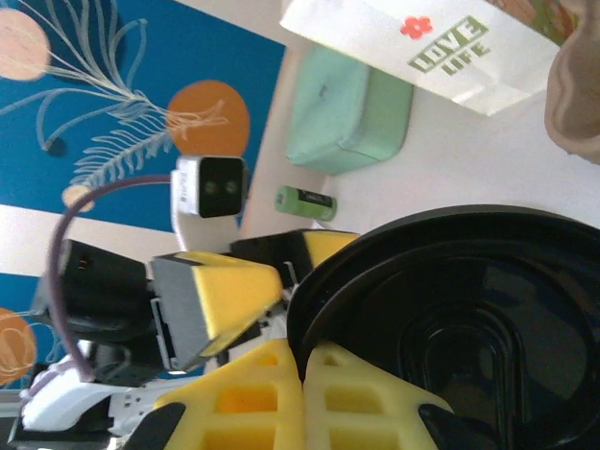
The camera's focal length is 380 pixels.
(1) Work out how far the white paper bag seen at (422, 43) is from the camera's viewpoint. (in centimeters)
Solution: The depth is 33.8 centimetres.
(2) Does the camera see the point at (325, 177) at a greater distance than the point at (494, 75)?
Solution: Yes.
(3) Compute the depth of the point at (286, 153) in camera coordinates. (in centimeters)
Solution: 74.7 centimetres or so.
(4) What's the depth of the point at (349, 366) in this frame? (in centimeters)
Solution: The camera is 7.8 centimetres from the point at (349, 366).
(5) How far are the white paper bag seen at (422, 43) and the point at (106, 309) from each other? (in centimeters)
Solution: That's roughly 34.2 centimetres.
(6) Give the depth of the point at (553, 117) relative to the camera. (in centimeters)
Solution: About 27.9 centimetres.
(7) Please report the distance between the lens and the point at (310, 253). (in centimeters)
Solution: Its depth is about 26.4 centimetres.
